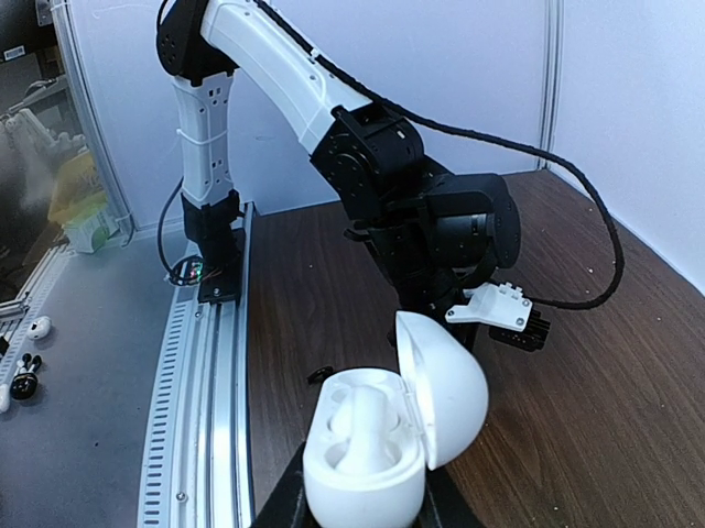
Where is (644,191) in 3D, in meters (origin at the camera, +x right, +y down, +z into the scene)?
(0.545, -0.133, 0.557)

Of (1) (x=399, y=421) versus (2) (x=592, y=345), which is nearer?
(1) (x=399, y=421)

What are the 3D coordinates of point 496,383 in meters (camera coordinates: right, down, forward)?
(0.155, 0.137, 0.385)

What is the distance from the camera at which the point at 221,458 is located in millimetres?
336

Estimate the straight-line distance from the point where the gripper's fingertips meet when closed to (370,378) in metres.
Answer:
0.024

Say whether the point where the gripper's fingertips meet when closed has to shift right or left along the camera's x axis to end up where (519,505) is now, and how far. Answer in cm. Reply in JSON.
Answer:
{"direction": "right", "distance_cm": 14.7}

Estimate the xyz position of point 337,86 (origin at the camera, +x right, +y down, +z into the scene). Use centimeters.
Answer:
(-1.6, -13.7, 27.1)

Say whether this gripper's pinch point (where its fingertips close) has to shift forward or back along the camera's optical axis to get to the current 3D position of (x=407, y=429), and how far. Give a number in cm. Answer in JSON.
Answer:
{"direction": "back", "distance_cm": 2.0}

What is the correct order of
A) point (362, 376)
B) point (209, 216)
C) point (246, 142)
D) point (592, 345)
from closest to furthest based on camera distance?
point (362, 376), point (592, 345), point (209, 216), point (246, 142)

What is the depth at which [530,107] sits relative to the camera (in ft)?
2.559

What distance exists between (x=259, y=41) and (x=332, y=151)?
0.119 m

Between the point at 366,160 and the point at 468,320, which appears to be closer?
the point at 366,160

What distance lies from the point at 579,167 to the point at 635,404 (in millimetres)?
591

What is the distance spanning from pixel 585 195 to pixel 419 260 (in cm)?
62.1

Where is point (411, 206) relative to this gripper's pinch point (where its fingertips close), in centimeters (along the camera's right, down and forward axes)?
(3.8, -9.6, 18.4)

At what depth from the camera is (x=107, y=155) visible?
637 millimetres

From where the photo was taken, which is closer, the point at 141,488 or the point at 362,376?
the point at 362,376

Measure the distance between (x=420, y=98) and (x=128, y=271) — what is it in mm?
682

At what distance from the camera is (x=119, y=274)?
620 mm

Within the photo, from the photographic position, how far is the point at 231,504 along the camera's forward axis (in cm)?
29.4

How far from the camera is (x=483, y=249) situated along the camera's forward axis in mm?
255

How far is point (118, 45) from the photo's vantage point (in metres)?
0.525

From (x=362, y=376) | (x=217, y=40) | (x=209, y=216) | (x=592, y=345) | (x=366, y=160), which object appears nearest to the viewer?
(x=362, y=376)

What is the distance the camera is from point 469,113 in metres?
0.763

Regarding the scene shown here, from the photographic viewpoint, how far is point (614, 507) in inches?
9.57

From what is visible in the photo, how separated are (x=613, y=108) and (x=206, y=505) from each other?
0.907m

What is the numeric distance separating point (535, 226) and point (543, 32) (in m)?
0.475
